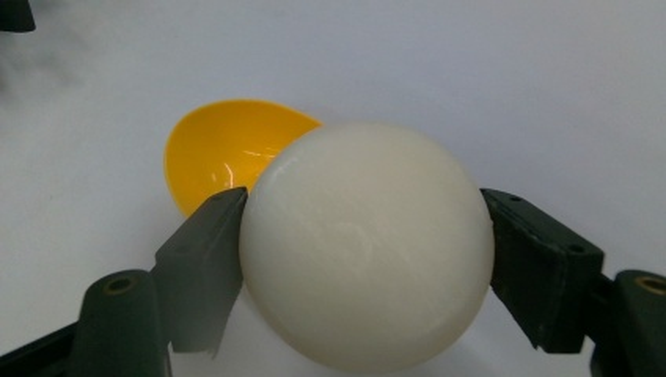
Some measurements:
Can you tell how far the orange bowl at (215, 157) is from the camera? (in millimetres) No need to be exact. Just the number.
187
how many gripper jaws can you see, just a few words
Two gripper jaws
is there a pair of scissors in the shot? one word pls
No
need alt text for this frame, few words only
Gripper and round off-white object near yellow bowl
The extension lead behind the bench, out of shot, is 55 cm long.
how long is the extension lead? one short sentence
The extension lead is 55 cm long.
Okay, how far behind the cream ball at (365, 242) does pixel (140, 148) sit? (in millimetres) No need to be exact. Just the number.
170
